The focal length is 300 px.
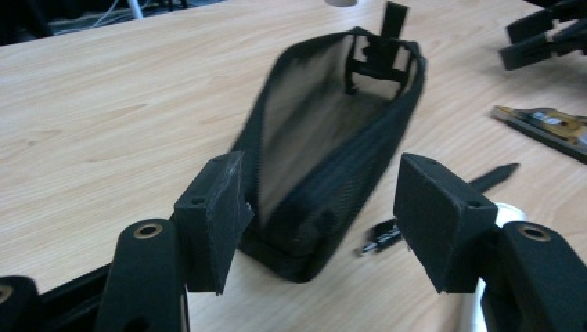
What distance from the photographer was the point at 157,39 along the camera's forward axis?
368 mm

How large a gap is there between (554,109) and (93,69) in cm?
45.1

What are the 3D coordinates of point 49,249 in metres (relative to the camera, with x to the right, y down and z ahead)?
(-0.153, 0.052, 0.187)

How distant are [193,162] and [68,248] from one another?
0.315ft

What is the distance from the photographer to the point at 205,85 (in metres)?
0.304

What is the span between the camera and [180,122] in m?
0.265

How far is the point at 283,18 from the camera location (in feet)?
1.342

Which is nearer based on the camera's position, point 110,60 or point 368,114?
point 368,114

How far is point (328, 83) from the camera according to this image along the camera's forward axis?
0.275m

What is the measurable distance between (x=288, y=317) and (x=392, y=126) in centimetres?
11.6

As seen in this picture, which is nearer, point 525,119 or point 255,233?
point 255,233

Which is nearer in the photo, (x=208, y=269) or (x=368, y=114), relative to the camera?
(x=208, y=269)

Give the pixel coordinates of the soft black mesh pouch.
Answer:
[332, 145]

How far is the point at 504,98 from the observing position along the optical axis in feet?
0.964

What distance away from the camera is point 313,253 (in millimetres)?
154

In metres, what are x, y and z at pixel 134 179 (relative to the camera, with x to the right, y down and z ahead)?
(-0.118, 0.009, 0.223)

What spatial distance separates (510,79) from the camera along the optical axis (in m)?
0.317

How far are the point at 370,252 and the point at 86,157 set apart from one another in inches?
8.94
